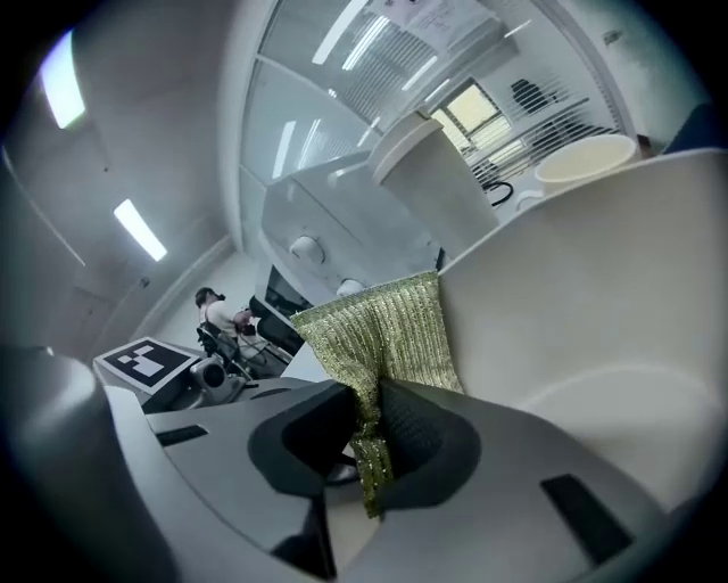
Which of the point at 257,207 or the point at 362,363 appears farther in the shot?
the point at 257,207

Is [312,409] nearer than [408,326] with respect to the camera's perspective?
Yes

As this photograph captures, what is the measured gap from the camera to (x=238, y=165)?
1.32 m

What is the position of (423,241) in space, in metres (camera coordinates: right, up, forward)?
(0.086, 0.079, 0.255)

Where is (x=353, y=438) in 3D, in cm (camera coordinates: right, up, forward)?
(-1.0, -9.5, 9.3)

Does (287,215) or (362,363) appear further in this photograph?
(287,215)

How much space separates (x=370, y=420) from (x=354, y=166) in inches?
11.74

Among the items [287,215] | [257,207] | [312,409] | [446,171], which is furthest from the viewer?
[257,207]

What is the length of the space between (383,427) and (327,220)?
19.1cm

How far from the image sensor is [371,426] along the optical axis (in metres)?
0.09

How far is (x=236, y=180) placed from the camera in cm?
150.7

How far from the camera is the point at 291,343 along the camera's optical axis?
1.03 meters

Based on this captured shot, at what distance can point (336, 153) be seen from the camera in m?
0.94

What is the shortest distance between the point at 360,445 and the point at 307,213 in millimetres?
209

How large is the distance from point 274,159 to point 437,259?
1653 mm

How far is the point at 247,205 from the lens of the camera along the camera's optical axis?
1.78m

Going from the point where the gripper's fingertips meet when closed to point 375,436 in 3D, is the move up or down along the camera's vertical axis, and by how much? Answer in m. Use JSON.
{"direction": "down", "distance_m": 0.040}

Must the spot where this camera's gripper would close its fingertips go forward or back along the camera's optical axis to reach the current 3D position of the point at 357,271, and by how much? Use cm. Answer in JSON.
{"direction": "forward", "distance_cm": 8.0}

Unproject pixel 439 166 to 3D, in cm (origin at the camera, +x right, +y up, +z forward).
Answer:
(6.0, 10.6, 12.0)

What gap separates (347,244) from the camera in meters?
0.18

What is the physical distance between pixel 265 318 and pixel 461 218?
114.6cm

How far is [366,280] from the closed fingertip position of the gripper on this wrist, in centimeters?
10.7

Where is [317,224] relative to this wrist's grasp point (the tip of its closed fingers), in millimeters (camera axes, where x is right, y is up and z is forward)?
(-46, 126, 66)

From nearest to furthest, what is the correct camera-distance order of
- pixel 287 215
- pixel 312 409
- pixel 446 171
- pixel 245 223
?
pixel 312 409
pixel 446 171
pixel 287 215
pixel 245 223

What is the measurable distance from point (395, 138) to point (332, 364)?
0.18 m

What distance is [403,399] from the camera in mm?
75

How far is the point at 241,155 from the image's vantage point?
3.943 feet
